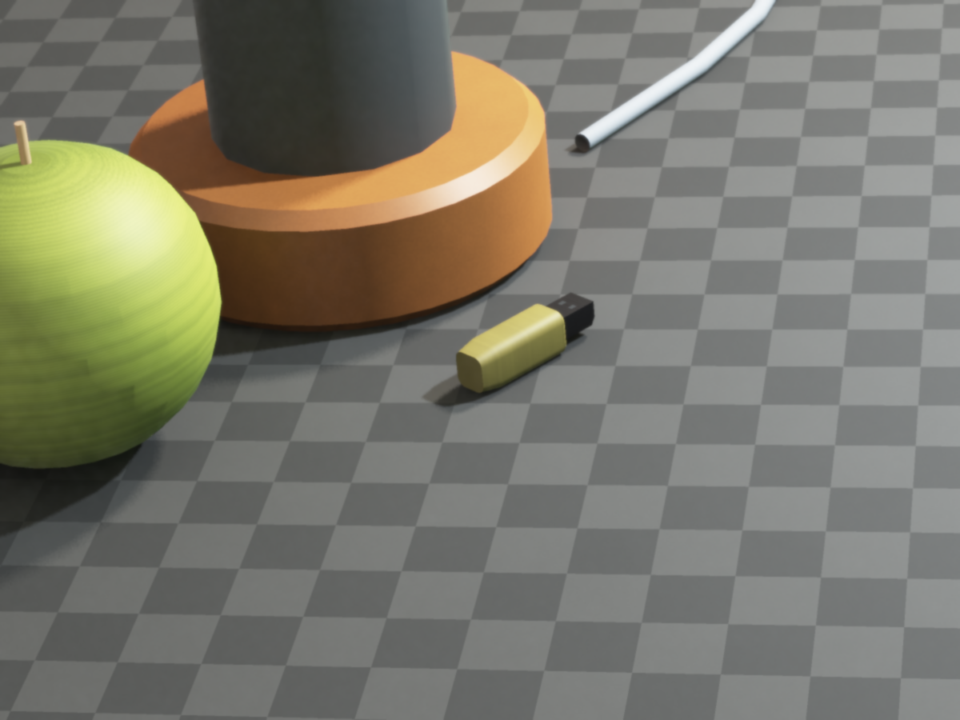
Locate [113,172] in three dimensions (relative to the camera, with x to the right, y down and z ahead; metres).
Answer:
(-0.086, -0.044, 0.730)

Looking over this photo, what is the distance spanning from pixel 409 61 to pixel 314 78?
2.6 cm

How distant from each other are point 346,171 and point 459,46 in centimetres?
16.4

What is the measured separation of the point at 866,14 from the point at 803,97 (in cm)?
6.2

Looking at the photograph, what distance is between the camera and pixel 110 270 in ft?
2.338

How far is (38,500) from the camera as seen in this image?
741 millimetres

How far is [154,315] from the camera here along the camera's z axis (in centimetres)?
71.9

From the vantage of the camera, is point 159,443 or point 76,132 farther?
point 76,132

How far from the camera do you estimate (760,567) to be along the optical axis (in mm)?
690

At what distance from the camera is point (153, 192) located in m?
0.733

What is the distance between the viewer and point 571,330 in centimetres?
78.3

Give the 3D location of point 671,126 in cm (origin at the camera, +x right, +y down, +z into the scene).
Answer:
(5.5, -6.7, 89.4)

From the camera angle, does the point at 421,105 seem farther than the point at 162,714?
Yes

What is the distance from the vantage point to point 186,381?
2.415ft

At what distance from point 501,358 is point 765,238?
0.100 metres

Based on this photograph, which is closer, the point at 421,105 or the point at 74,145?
the point at 74,145

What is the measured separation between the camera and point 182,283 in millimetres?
726
